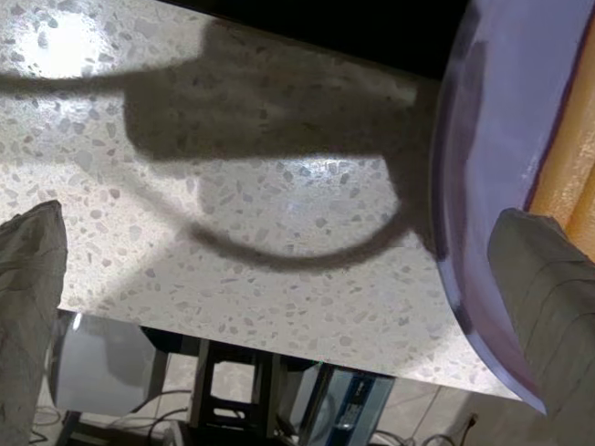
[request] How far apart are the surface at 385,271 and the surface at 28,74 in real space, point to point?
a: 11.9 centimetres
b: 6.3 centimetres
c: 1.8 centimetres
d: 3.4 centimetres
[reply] a
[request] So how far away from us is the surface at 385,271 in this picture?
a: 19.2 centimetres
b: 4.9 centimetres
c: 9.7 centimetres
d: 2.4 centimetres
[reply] a
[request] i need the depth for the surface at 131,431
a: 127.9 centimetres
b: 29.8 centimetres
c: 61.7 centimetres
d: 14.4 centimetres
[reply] a
